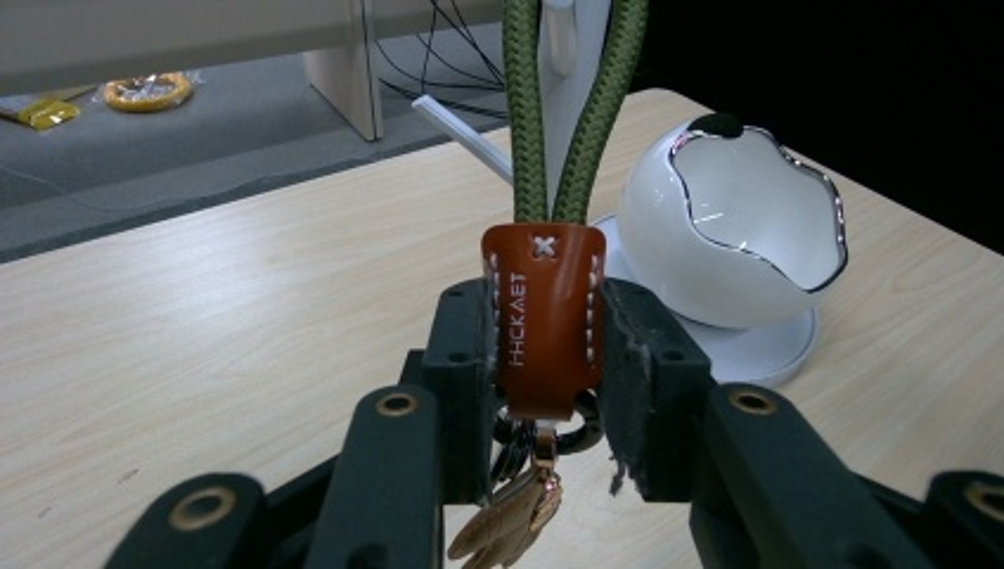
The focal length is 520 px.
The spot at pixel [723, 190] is 6.5 cm above the table.
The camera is 24.8 cm above the table.
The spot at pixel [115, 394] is 0.0 cm above the table.
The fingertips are 16.5 cm off the table.
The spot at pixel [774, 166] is 8.5 cm above the table.
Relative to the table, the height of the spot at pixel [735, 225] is 4.5 cm.
